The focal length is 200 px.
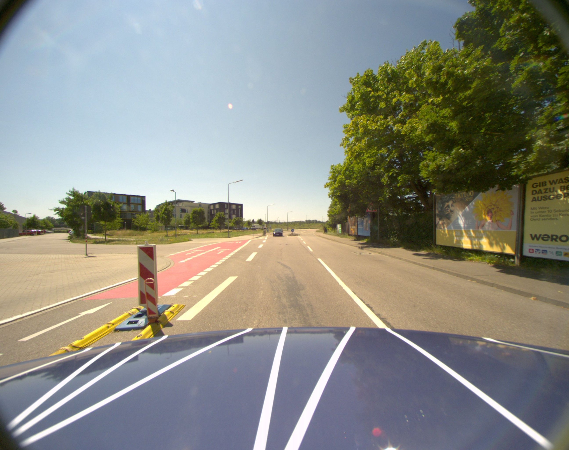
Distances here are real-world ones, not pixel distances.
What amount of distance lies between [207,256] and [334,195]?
1039cm

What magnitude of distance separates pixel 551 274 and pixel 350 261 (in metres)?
6.04

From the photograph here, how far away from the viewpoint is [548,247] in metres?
5.99

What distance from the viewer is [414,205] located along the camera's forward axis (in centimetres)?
1325

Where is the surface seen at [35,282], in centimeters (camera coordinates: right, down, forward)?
(-854, 189, 680)

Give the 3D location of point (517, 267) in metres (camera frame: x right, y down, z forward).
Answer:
(7.80, 1.35, 6.73)

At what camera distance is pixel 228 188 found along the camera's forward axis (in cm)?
3074

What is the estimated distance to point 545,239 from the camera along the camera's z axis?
605 cm

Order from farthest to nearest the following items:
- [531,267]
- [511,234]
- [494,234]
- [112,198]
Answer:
1. [112,198]
2. [494,234]
3. [511,234]
4. [531,267]

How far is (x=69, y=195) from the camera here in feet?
121

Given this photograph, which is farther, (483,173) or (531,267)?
(531,267)

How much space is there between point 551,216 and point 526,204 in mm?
764

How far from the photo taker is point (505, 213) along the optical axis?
721cm

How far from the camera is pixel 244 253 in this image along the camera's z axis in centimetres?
1280

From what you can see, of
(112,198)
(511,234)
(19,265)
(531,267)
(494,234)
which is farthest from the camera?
(112,198)

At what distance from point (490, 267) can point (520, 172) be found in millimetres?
3798

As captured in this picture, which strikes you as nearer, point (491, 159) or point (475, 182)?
point (491, 159)

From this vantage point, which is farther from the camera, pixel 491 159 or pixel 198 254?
pixel 198 254

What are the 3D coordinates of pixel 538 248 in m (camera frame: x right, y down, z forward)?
(7.88, 0.67, 6.23)

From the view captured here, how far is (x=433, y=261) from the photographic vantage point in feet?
29.1

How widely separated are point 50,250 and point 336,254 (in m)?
23.3

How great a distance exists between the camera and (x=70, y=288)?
6051mm

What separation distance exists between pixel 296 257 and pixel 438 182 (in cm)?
698
